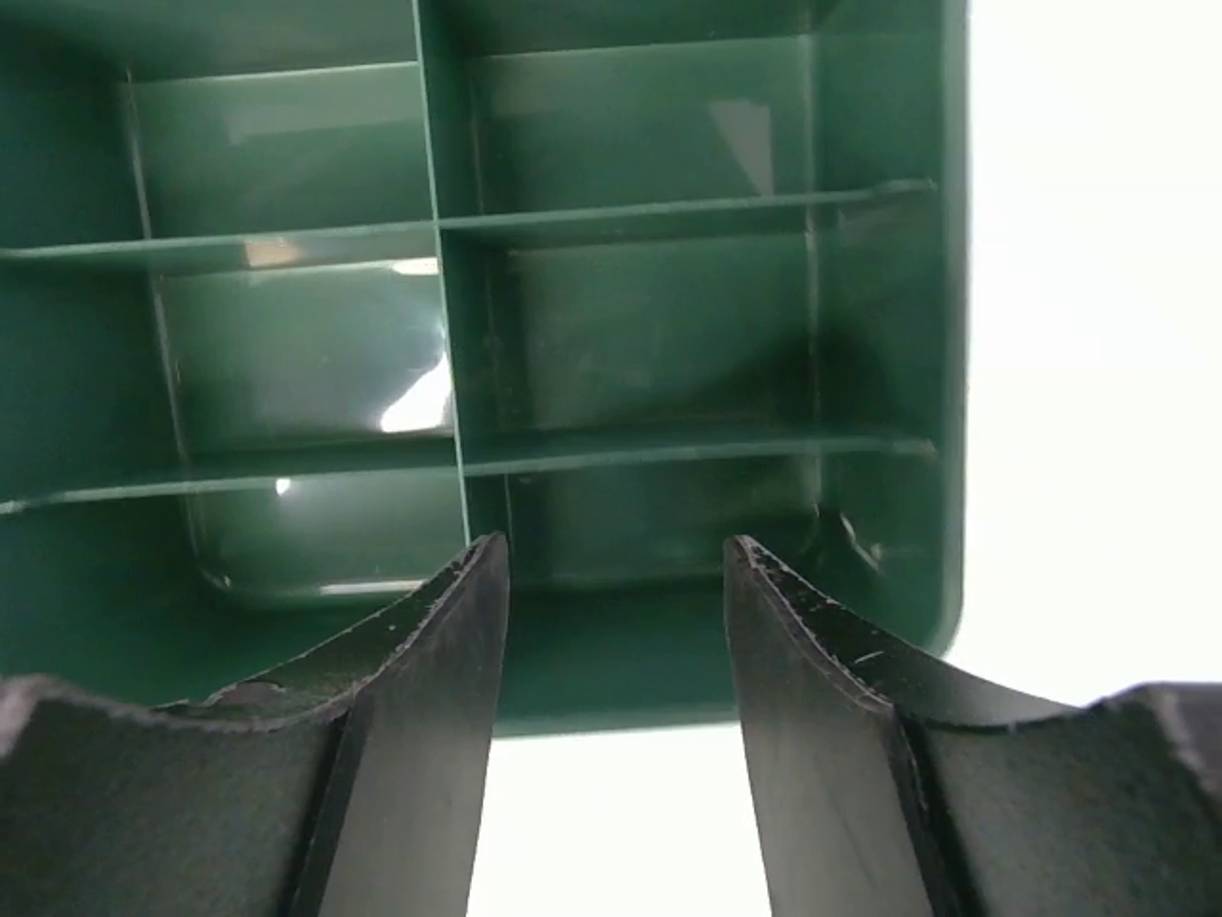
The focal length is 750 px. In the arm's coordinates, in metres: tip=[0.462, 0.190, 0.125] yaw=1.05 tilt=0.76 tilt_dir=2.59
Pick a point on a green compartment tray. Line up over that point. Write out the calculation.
Green compartment tray: at (379, 281)
Going straight down, the gripper lands at: (607, 473)
Offset right in the image ≈ -0.076 m
Offset up in the image ≈ 0.064 m
Image right, in the arm's axes = (cos(yaw), sin(yaw)) = (cos(1.05), sin(1.05)) = (0.498, 0.867)
Image up, in the arm's axes = (-sin(yaw), cos(yaw)) = (-0.867, 0.498)
Move = offset right · image right + offset up · image up = -0.076 · (0.498, 0.867) + 0.064 · (-0.867, 0.498) = (-0.093, -0.034) m
Goal = tip + move = (0.462, 0.190) + (-0.093, -0.034) = (0.369, 0.156) m
Distance to move = √((-0.093)² + (-0.034)²) = 0.099 m
Lined up already (within 0.02 m)? 0.099 ≥ 0.02, so no
